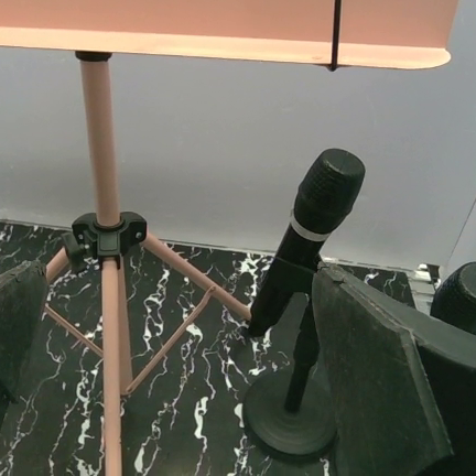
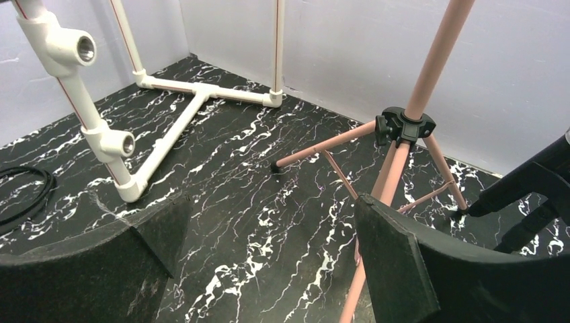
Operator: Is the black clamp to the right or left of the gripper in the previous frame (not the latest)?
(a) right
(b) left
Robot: b
